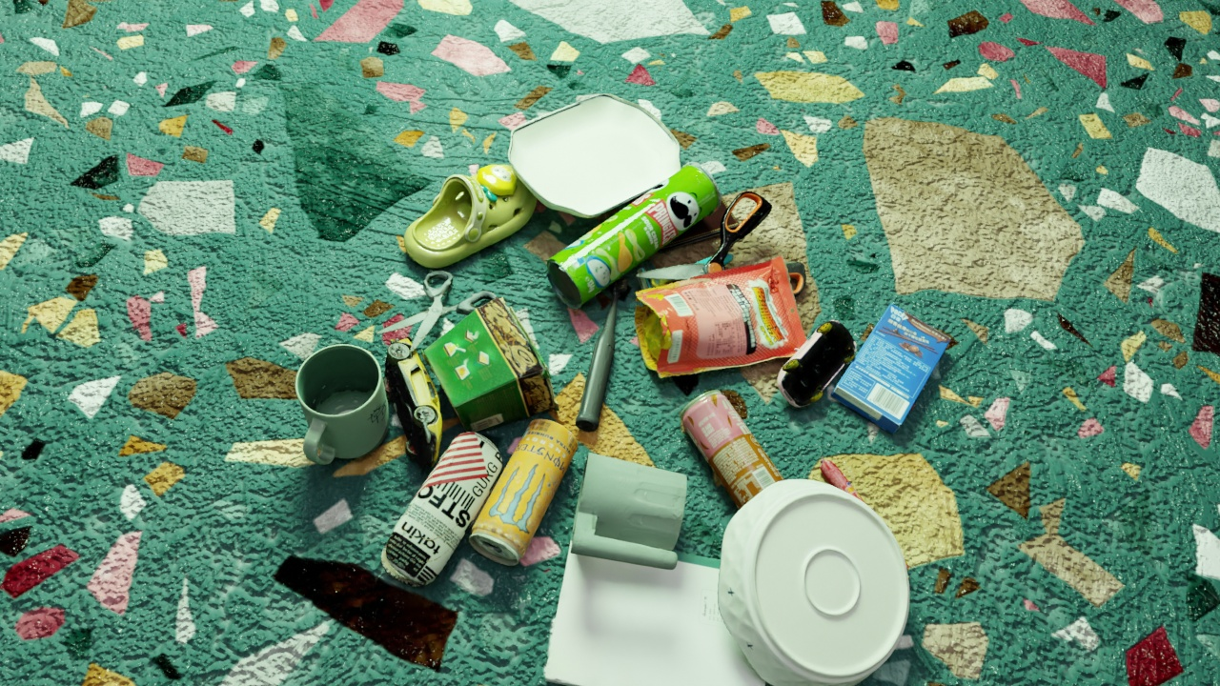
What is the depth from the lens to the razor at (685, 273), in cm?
109.5
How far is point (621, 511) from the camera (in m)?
0.83
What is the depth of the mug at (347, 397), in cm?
88.9
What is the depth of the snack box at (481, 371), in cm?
94.3
